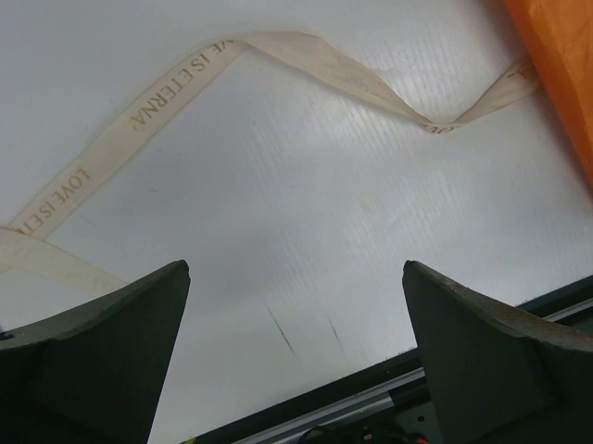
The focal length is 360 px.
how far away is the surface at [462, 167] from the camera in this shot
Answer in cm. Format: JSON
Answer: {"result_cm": 27.5}
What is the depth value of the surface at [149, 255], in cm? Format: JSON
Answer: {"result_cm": 28.9}
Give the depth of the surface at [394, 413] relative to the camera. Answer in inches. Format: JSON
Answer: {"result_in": 13.2}
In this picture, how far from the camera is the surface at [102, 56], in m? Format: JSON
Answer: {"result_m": 0.247}
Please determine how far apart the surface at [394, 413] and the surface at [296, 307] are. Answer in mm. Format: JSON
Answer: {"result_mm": 142}
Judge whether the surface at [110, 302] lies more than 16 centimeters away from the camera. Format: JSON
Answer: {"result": false}
